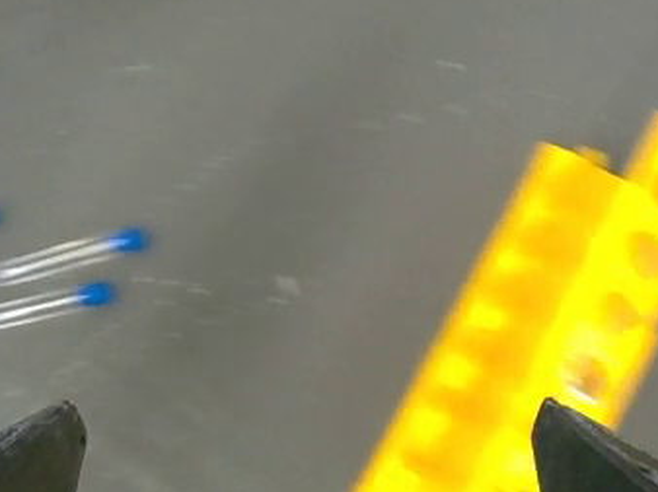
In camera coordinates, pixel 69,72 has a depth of 466 millimetres.
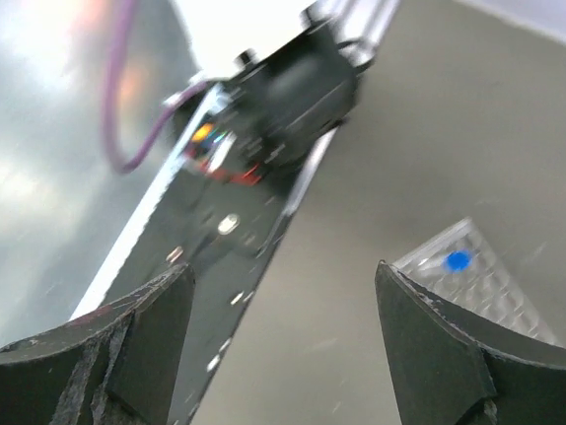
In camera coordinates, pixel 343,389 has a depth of 314 millimetres.
